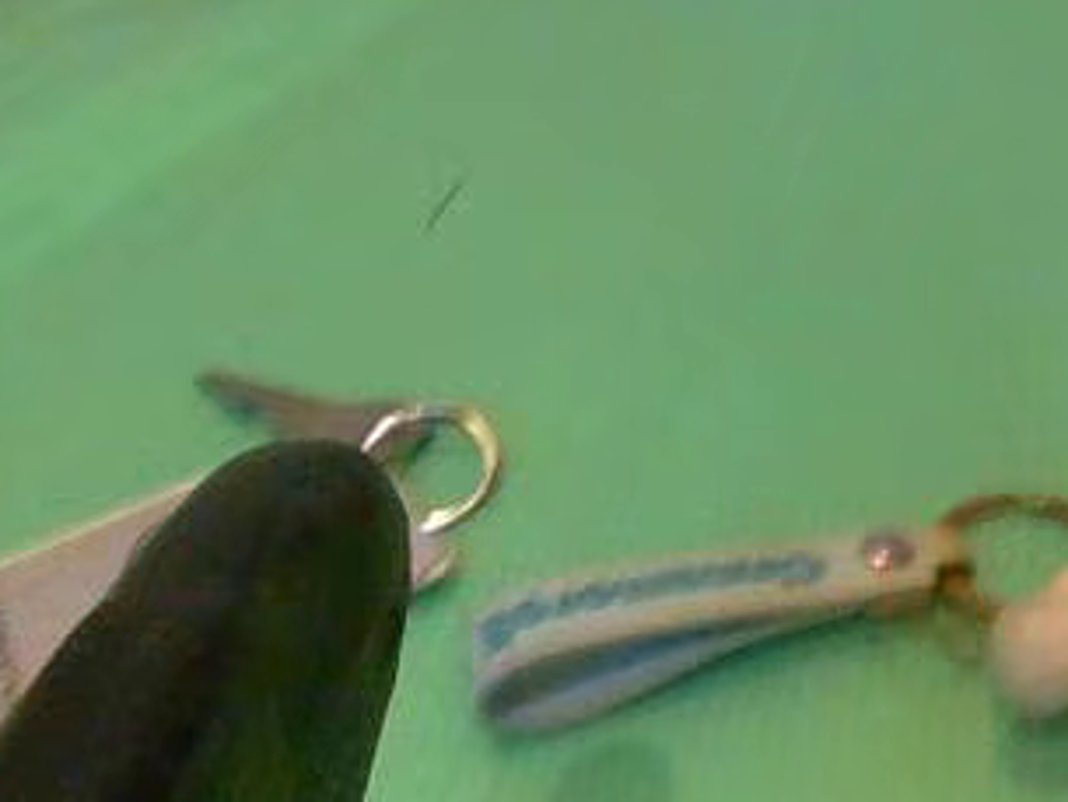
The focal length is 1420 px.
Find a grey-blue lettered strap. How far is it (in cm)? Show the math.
Position in the image: (579, 646)
Opposite edges: (476, 680), (928, 529)
Size in the image = sqrt((928 - 476)**2 + (680 - 529)**2) = 477 px
Actual size ~ 6.1 cm
Depth = focal length * actual size / size in the image = 1420 * 6.1 / 477 = 18.2 cm
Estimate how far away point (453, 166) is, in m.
0.305
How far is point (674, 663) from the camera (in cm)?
17.4
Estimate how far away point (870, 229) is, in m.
0.260
